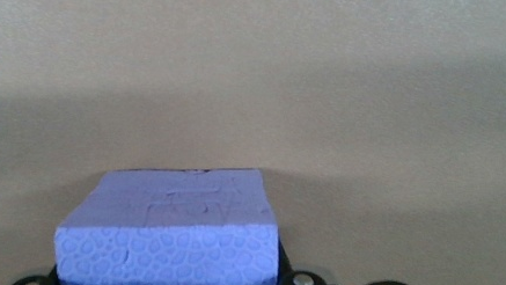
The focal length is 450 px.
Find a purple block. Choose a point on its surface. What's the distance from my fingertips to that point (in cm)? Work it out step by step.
Where the fingertips would meet: pixel (179, 239), depth: about 16.4 cm
Purple block: pixel (168, 253), depth: about 11.6 cm
Ahead = object depth - fingertip depth = 11.6 - 16.4 = -4.8 cm
Right of the fingertips: about 0.0 cm
Down from the fingertips: about -1.4 cm
Straight-line distance = sqrt(ahead^2 + right^2 + down^2) = sqrt((-4.8)^2 + 0.0^2 + (-1.4)^2) = 5.0 cm
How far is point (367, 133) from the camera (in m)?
0.168
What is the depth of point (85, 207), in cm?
13.0
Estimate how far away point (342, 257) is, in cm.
17.3
